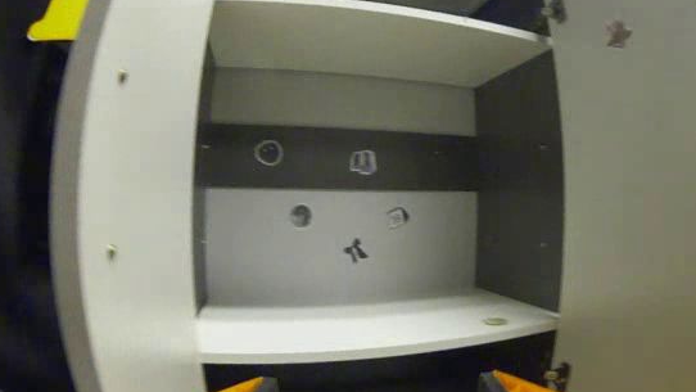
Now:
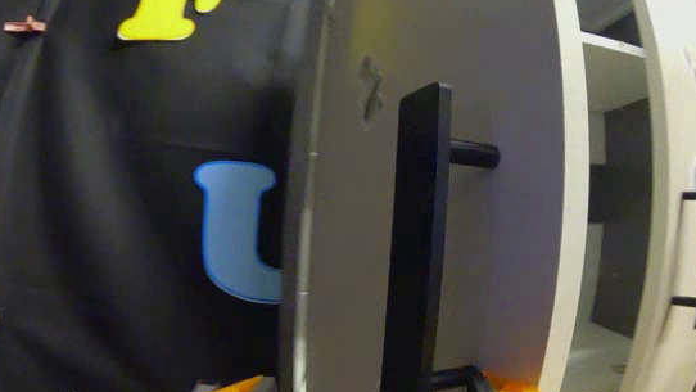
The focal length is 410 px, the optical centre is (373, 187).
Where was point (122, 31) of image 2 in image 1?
[31, 33]
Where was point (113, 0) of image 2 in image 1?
[26, 4]
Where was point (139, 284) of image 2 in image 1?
[49, 276]
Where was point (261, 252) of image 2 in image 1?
hidden
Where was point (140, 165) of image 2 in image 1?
[45, 160]
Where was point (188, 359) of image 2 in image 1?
hidden
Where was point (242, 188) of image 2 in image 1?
hidden
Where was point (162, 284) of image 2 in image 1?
hidden
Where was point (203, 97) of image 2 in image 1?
hidden
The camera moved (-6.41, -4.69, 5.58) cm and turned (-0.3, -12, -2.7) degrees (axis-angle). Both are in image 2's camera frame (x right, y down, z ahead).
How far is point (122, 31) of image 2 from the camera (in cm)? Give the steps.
Same point in image 1: (31, 33)
Lens distortion: too large to triangulate
Estimated depth ≈ 71.0 cm
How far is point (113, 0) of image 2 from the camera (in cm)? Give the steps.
Same point in image 1: (26, 4)
Lens distortion: too large to triangulate
Estimated depth ≈ 70.0 cm
